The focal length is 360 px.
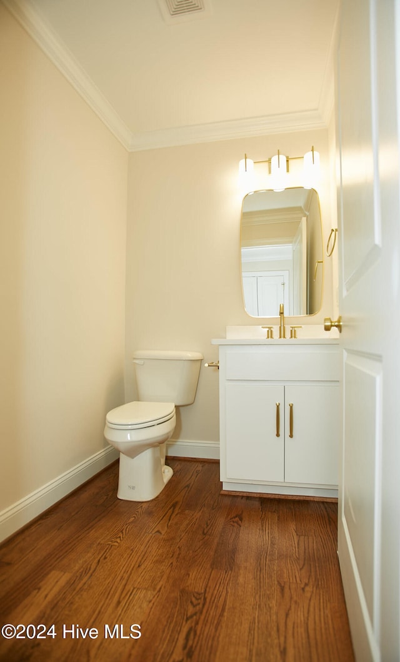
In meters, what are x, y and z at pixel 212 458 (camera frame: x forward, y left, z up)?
(2.46, -0.08, -0.86)

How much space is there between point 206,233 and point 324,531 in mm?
1874

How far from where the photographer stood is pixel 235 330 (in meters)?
2.40

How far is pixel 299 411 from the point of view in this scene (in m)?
1.83

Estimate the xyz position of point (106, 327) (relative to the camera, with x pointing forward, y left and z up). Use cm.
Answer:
(237, 61, 2)

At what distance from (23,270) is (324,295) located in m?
1.73

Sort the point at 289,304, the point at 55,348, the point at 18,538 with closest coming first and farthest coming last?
the point at 18,538 → the point at 55,348 → the point at 289,304

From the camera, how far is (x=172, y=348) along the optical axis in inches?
99.6

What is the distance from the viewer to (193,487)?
2.02m

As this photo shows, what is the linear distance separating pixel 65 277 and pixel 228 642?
5.44ft

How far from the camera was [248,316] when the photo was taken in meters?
2.42

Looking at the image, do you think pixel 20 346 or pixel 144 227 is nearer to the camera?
pixel 20 346

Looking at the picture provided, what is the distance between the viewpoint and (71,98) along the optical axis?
198cm

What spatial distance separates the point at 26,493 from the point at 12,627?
645 millimetres

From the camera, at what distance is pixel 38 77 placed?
67.6 inches

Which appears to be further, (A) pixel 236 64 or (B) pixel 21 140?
(A) pixel 236 64

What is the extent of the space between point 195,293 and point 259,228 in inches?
23.8

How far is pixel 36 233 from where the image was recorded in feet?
5.57

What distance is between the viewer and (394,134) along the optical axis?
573mm

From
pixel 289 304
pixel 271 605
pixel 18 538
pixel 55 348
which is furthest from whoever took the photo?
pixel 289 304

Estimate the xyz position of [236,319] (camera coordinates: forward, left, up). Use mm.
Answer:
(2439, -245, 78)

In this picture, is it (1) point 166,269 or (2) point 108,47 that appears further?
(1) point 166,269

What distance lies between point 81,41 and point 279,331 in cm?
187
